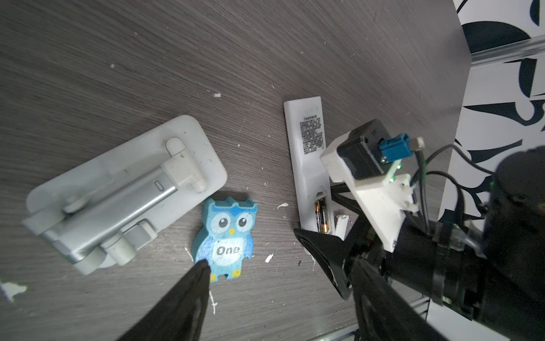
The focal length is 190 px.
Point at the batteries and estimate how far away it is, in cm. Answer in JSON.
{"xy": [320, 215], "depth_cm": 24.0}
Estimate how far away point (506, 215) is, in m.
0.095
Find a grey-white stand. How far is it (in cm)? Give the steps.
Position in the image: (123, 189)
Opposite edges: (102, 154), (147, 243)
Size in the image = √((147 - 102)² + (243 - 154)²) = 100 px
Physical size ≈ 6.8 cm
Distance = focal length · physical size / size in the image = 190 · 6.8 / 100 = 12.9 cm
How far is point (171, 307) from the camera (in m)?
0.067
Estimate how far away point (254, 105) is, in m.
0.196
